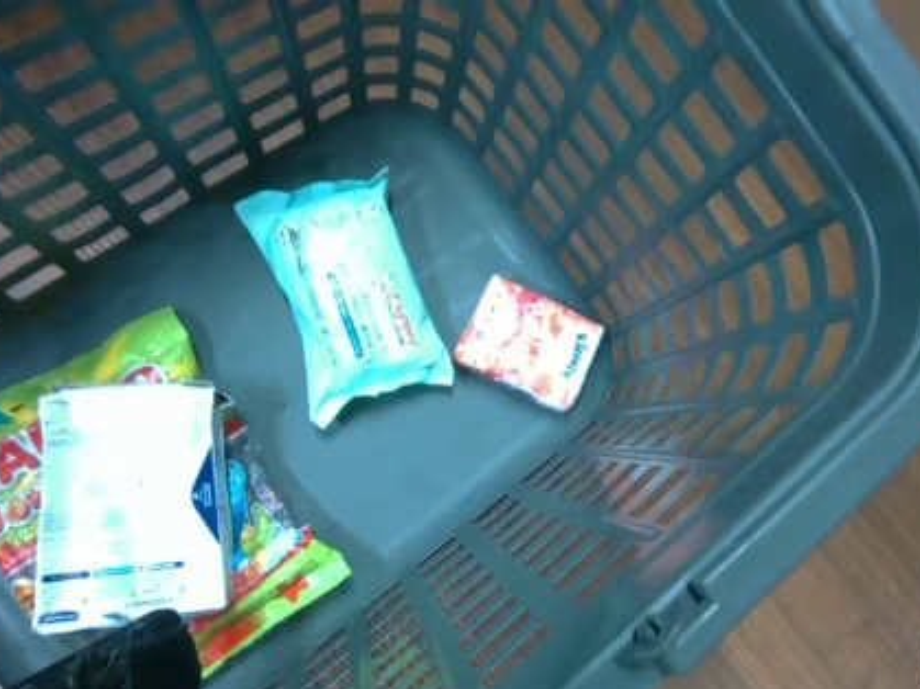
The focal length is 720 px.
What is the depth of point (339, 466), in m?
0.40
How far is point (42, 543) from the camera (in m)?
0.32
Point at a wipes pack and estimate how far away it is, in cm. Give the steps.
Pixel: (323, 231)
Edges: (309, 187), (381, 392)
Size in pixels = √((381 - 309)² + (392 - 187)²) = 217 px
True size ≈ 11.7 cm
Depth = focal length × true size / size in pixels = 720 × 11.7 / 217 = 38.8 cm
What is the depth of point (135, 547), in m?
0.33
